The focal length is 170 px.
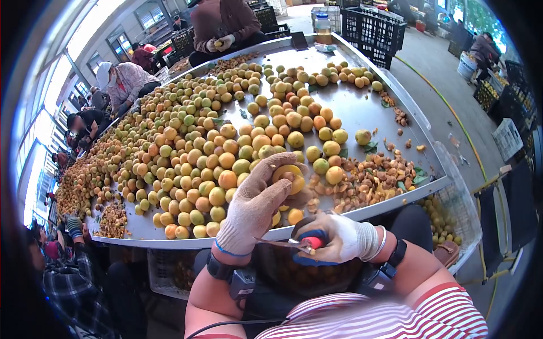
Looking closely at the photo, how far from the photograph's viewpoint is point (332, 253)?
0.677 feet

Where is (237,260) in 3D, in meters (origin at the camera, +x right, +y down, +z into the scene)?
(-0.067, 0.139, 0.236)

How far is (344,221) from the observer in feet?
0.754

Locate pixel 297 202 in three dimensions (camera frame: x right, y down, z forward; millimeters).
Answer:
(26, 49, 262)

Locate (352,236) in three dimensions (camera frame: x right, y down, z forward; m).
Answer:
(0.102, 0.093, 0.218)

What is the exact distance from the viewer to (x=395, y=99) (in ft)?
1.584

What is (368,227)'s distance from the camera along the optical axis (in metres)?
0.236

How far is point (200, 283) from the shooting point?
234mm

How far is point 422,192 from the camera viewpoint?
31.1 centimetres

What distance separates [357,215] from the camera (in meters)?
0.326

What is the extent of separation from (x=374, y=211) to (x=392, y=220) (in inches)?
3.13

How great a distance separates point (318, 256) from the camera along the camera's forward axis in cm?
20.8

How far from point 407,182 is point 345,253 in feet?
0.965

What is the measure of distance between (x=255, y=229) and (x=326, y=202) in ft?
0.856

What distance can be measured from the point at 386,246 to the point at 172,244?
0.498 meters

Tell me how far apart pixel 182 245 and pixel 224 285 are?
0.229 metres

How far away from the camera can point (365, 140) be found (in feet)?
1.411
